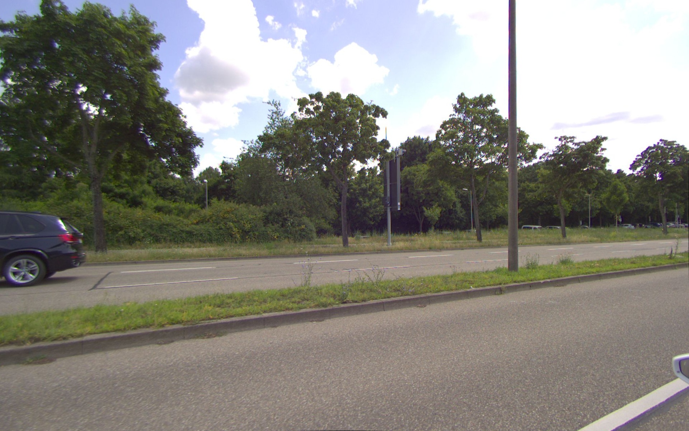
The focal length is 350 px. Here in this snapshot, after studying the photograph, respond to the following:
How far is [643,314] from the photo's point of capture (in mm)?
5769

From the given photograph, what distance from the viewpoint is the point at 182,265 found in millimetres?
12555

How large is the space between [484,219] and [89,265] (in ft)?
210

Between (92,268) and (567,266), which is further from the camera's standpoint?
(567,266)

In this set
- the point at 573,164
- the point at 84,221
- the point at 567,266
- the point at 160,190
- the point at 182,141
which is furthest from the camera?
the point at 160,190

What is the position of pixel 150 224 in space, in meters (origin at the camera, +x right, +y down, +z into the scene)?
(-11.98, 0.38, 21.47)

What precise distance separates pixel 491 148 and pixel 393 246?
9.98m

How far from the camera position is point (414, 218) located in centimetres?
5343

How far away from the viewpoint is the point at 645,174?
46527mm

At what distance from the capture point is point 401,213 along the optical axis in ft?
180

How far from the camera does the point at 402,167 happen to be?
1988 inches

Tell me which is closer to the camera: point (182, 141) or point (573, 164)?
point (182, 141)

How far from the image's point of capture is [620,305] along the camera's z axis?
20.8 feet

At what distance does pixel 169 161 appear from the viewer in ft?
55.4

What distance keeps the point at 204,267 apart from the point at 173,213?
12753 millimetres

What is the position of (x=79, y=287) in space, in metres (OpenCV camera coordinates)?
(-5.92, 1.48, 7.83)

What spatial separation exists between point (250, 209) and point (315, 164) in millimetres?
7660

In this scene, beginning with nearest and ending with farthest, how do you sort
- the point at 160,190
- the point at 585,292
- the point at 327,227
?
the point at 585,292
the point at 160,190
the point at 327,227

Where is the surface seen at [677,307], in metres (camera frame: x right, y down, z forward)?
(5.84, 1.51, 6.24)

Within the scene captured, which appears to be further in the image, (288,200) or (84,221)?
(288,200)

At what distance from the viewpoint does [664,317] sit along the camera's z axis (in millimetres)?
5573

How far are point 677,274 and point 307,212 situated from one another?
82.8 ft

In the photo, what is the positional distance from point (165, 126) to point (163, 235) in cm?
742
